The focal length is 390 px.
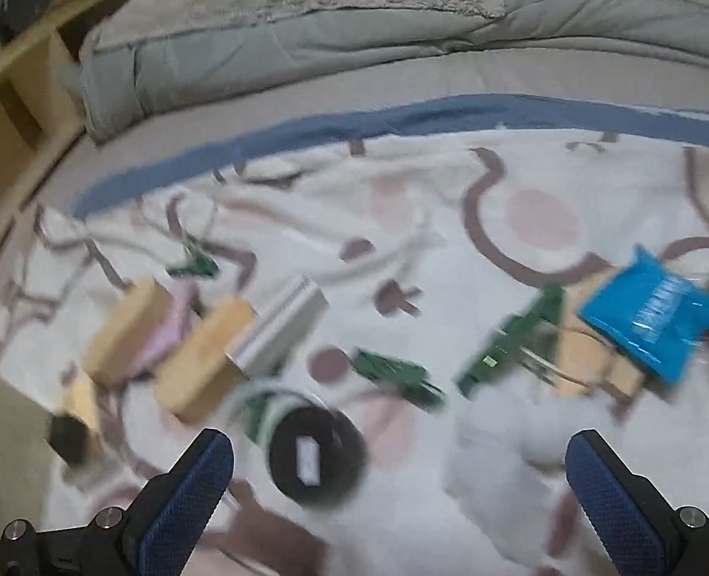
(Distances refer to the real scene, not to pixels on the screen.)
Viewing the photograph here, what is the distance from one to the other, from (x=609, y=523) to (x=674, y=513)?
0.019 m

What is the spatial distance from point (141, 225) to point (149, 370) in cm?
16.1

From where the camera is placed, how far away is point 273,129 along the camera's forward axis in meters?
0.362

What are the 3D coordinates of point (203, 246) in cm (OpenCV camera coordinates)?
(-12.3, -3.5, 30.3)

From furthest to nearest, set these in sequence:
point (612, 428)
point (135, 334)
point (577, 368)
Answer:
point (135, 334) > point (577, 368) > point (612, 428)

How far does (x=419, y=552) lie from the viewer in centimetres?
14.6

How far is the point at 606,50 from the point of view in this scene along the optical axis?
403 mm

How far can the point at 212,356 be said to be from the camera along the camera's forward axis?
0.727 ft

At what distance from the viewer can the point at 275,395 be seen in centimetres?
21.4

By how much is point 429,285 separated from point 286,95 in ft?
1.319

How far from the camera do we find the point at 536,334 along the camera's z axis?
17.9 cm

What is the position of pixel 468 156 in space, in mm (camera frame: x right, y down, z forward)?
(78, -94, 258)

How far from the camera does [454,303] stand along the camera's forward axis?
0.216 meters

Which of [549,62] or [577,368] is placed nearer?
[577,368]

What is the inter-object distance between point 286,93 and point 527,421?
20.12 inches

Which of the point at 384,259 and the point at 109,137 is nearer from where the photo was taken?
the point at 384,259

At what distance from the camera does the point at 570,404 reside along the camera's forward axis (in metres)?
0.141

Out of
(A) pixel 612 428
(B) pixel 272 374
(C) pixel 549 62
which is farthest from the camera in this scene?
(C) pixel 549 62

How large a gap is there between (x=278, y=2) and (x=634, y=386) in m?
0.632

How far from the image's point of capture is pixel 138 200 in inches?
14.17

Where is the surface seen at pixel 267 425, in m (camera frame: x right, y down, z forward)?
(-0.050, 0.075, 0.206)

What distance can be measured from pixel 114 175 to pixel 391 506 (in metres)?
0.528

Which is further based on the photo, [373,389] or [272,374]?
[272,374]
